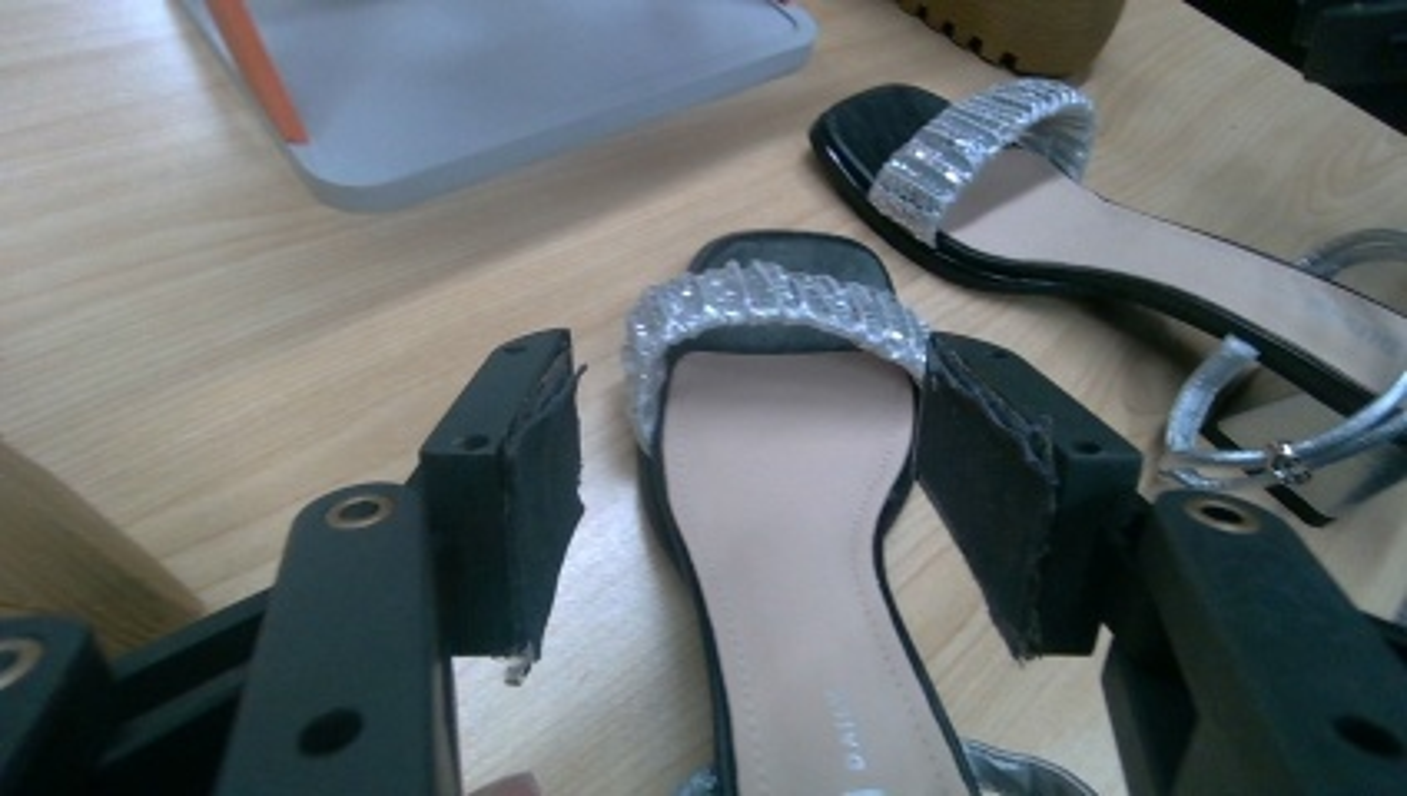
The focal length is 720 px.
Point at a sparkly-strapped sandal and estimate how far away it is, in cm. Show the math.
Location: (954, 174)
Edge pixels: (854, 96), (1361, 447)
Apparent size = √((1361 − 854)² + (447 − 96)²) = 617 px
True size ≈ 21.2 cm
Distance from the camera = focal length × true size ÷ apparent size = 720 × 21.2 ÷ 617 = 24.7 cm
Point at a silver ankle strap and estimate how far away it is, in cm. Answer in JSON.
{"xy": [1285, 462], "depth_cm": 20.6}
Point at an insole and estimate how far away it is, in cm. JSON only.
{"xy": [788, 426], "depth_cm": 21.4}
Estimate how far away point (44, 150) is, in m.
0.238
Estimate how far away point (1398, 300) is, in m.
0.315
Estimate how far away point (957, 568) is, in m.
0.214
